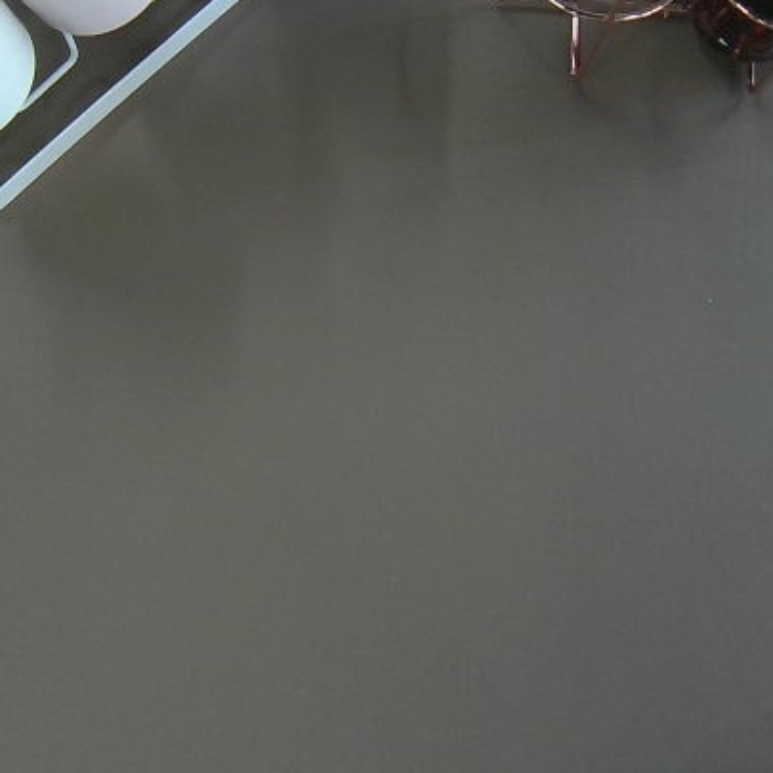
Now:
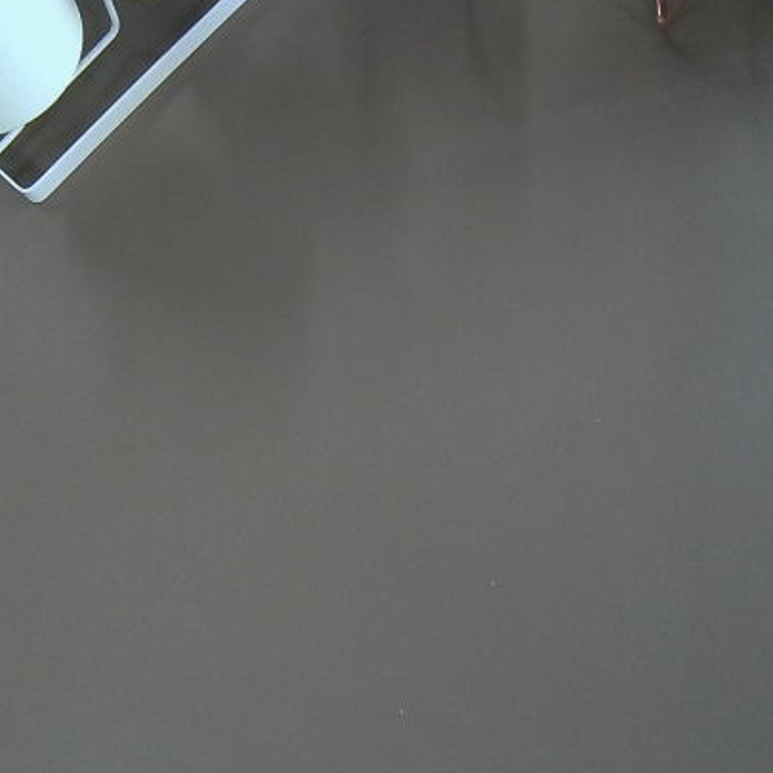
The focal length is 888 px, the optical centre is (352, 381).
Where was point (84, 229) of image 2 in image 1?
[37, 239]
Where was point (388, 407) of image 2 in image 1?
[307, 414]
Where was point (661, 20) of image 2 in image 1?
[574, 73]
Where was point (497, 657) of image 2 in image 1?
[394, 646]
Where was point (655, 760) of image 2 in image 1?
[533, 746]
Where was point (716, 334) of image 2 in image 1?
[609, 361]
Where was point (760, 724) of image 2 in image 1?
[630, 716]
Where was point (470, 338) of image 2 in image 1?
[385, 355]
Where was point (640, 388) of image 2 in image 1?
[537, 406]
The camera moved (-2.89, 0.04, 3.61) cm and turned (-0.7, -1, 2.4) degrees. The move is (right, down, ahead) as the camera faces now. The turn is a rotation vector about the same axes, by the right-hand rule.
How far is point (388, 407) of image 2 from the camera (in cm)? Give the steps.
Same point in image 1: (307, 414)
Lens distortion: small
Without the rotation = (307, 414) rotated by (0.7, 1, -2.4) degrees = (324, 405)
Disparity in x = 324 - 388 = -64 px
Pixels from centre = 324 - 352 = -28 px
Depth = (focal length * move right - pixels from centre * move ahead) / disparity = (888 * (-2.89) - (-28) * 3.61) / (-64) = (-2566.32 - (-101.08)) / (-64) = -2465.24 / (-64) = 38.5 cm
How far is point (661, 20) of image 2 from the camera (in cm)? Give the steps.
Same point in image 1: (574, 73)
Lens distortion: small
Without the rotation = (574, 73) rotated by (0.7, 1, -2.4) degrees = (578, 50)
Disparity in x = 578 - 661 = -83 px
Pixels from centre = 578 - 352 = 226 px
Depth = (focal length * move right - pixels from centre * move ahead) / disparity = (888 * (-2.89) - 226 * 3.61) / (-83) = (-2566.32 - 815.86) / (-83) = -3382.18 / (-83) = 40.7 cm
